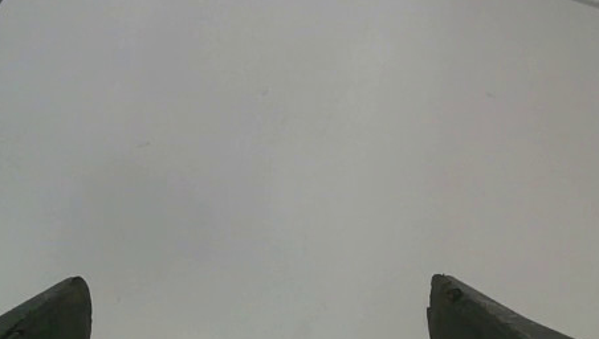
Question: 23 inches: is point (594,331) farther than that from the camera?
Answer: No

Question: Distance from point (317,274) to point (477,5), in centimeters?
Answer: 36.6

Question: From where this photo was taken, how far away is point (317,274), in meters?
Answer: 0.419

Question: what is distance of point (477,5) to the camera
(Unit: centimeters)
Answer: 62.6

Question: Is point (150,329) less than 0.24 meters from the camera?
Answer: No

